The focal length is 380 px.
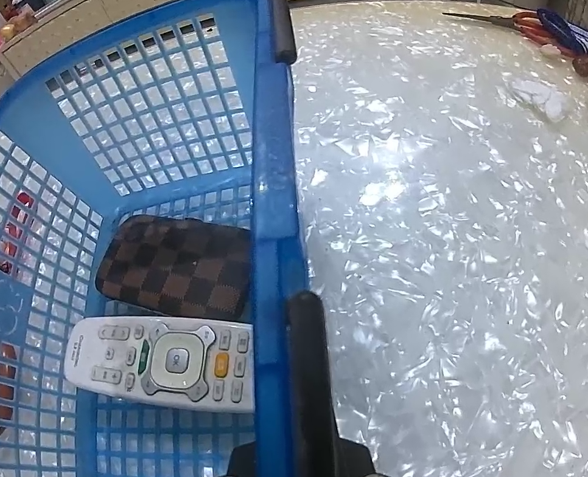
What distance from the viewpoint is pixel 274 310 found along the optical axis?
0.245ft

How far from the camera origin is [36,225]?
19.9 cm

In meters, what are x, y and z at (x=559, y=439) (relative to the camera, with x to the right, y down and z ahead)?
(0.153, 0.104, 0.149)

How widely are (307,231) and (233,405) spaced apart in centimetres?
12.2

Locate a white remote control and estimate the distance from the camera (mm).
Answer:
(161,362), 173 mm

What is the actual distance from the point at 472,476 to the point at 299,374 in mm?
160

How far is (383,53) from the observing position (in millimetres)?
344

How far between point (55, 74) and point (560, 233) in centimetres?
34.2

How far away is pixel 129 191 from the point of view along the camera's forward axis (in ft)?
0.87

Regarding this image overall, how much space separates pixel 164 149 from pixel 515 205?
9.55 inches

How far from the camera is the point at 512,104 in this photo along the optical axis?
0.28 meters

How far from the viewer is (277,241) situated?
81 millimetres

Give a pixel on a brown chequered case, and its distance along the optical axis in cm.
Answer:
[176,271], 21.6 cm

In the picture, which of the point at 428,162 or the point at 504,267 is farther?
the point at 428,162

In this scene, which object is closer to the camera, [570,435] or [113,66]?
[570,435]

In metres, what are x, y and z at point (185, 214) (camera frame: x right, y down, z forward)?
(-0.078, -0.019, 0.263)

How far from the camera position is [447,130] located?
274 millimetres

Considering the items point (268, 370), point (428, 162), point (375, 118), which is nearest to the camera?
point (268, 370)

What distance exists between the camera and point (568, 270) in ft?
0.66
